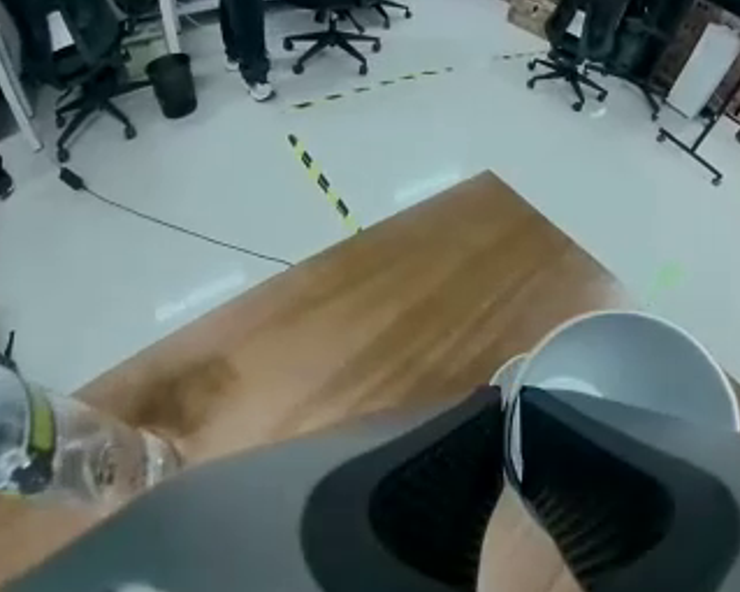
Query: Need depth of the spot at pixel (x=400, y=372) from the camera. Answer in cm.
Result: Roughly 32.5 cm.
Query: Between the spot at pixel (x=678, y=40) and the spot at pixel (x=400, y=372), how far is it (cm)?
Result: About 362.8 cm apart.
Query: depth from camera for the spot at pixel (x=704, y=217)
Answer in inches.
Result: The depth is 52.0 in.
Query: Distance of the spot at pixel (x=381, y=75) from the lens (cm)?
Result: Around 192.2 cm.
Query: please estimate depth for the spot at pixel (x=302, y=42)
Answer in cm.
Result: Roughly 212.2 cm.
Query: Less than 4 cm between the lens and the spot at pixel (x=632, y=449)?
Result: no
